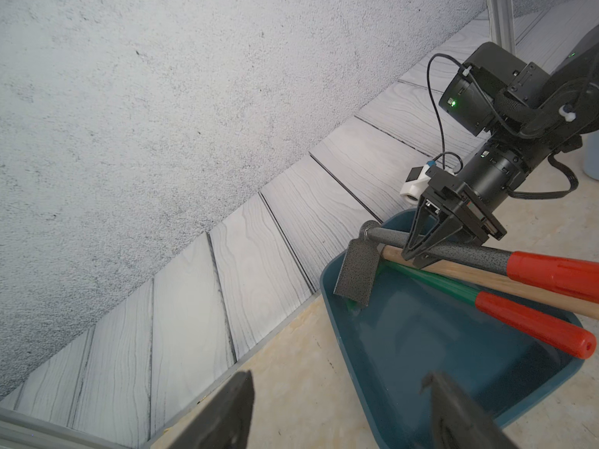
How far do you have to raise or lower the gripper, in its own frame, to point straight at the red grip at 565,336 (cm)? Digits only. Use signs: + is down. 9.8
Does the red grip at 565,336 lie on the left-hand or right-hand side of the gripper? right
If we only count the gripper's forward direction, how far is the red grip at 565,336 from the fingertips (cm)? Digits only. 10.9
